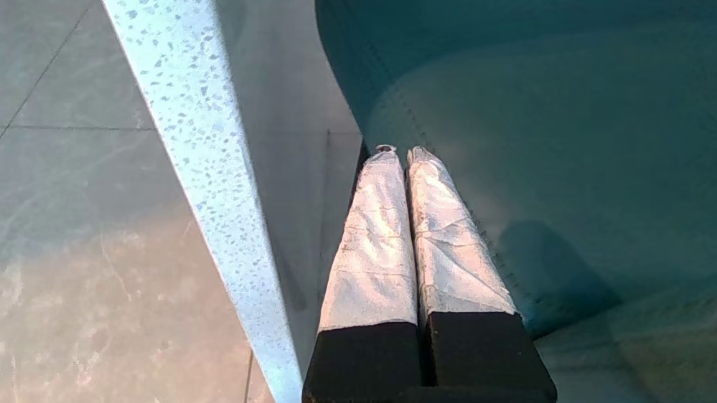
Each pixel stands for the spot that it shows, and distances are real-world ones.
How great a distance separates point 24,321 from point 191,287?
269 mm

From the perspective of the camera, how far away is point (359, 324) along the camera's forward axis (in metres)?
0.082

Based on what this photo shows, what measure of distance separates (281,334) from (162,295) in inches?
18.97

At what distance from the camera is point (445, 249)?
0.099m

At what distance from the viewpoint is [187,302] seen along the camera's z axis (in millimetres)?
814

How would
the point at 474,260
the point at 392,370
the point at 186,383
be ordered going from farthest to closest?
the point at 186,383 → the point at 474,260 → the point at 392,370

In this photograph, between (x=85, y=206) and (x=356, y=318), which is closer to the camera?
(x=356, y=318)

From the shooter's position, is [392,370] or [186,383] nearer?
[392,370]

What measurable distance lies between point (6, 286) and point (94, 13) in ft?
2.891

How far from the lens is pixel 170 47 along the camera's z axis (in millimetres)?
179

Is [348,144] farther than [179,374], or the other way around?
[348,144]

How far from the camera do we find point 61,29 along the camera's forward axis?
4.216 ft

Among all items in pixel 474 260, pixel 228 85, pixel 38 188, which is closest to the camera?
pixel 474 260

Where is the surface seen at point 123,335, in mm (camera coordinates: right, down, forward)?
(-386, 221, 771)

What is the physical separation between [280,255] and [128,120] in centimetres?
90.7

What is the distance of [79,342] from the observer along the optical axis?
762 mm

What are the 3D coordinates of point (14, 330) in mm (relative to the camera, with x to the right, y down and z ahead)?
(-564, 213, 767)

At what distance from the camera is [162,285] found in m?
0.830

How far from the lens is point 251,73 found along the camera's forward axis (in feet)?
0.760

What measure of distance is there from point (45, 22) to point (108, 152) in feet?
1.962

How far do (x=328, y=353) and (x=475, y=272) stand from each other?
3.4 cm

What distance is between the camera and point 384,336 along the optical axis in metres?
0.080

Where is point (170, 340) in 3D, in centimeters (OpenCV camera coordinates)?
(-30.7, 22.9, 77.0)
